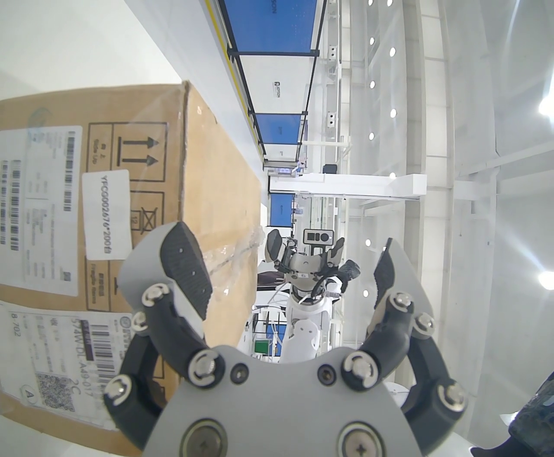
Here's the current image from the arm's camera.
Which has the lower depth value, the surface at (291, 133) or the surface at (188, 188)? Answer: the surface at (188, 188)
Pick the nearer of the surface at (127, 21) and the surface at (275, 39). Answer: the surface at (127, 21)
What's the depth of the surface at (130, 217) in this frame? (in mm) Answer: around 111 millimeters
